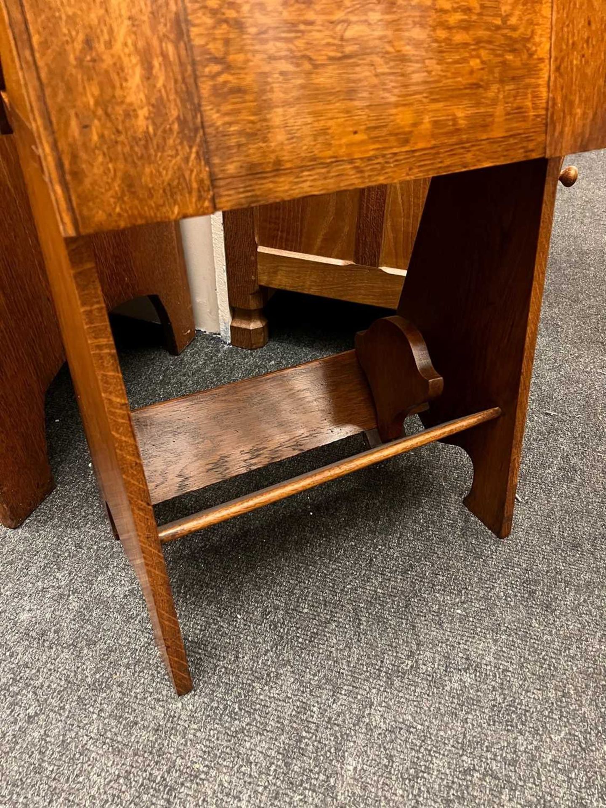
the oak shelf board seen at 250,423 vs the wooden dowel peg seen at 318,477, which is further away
The oak shelf board.
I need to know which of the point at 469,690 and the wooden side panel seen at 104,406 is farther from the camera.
The point at 469,690.
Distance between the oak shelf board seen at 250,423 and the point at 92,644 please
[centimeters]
41.9cm.
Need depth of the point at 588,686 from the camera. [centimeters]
119.5cm.
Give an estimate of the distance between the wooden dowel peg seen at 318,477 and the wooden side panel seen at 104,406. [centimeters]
34.0cm.
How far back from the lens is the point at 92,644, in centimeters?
125.1cm.
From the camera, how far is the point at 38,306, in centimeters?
146.7cm.
